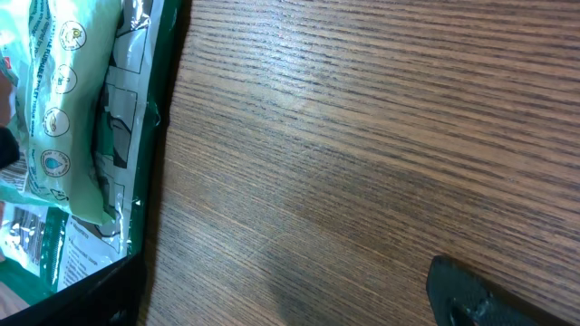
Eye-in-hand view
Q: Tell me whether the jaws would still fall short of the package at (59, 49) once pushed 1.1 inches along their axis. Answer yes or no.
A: yes
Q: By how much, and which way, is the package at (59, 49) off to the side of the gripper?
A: That's 4 inches left.
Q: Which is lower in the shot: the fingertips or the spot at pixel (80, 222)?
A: In the shot, the fingertips appear lower than the spot at pixel (80, 222).
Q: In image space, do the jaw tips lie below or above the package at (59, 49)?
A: The jaw tips appear below the package at (59, 49) in the picture.
